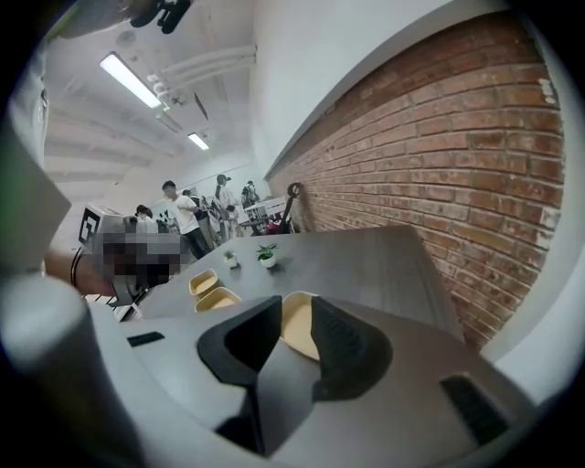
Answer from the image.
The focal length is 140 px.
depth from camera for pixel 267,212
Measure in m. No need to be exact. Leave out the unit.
2.24
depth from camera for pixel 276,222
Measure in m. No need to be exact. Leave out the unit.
2.37
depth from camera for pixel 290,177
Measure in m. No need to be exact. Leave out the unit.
2.02
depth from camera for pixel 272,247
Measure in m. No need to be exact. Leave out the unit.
0.53
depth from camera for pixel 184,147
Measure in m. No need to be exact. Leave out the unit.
3.59
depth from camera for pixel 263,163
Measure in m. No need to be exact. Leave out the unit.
3.16
